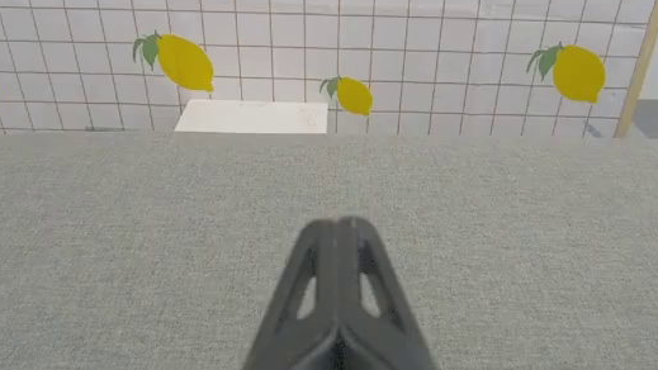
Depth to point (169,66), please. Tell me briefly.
Looking through the camera, point (169,66) is about 36.8 inches away.

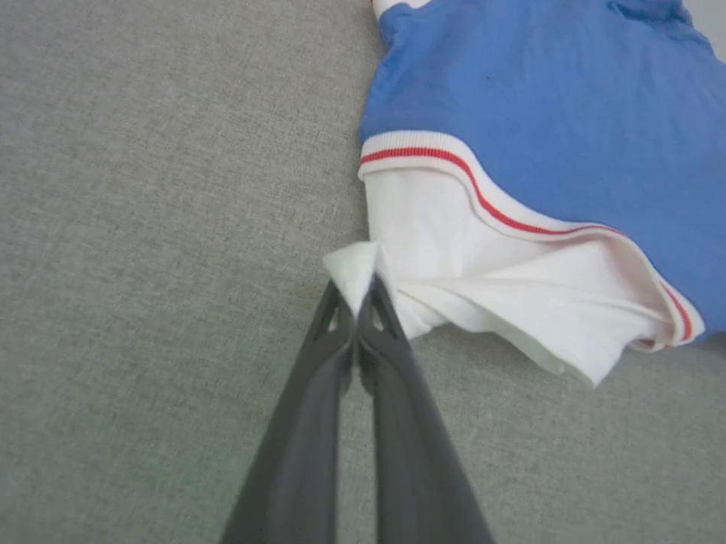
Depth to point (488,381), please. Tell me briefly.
Looking through the camera, point (488,381) is about 5.6 inches away.

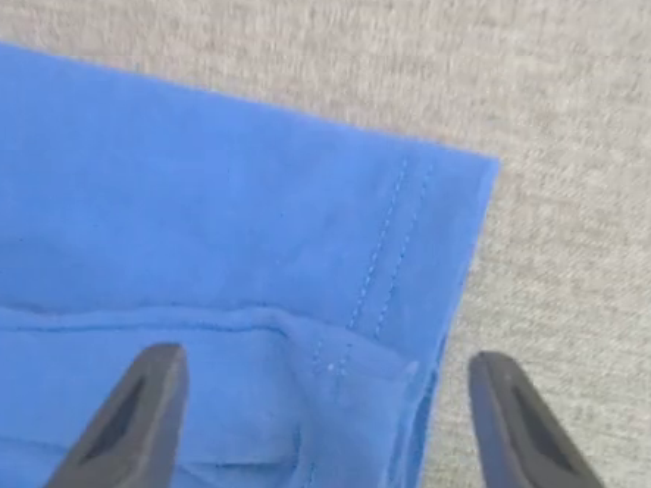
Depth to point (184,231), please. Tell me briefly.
Looking through the camera, point (184,231) is about 5.8 inches away.

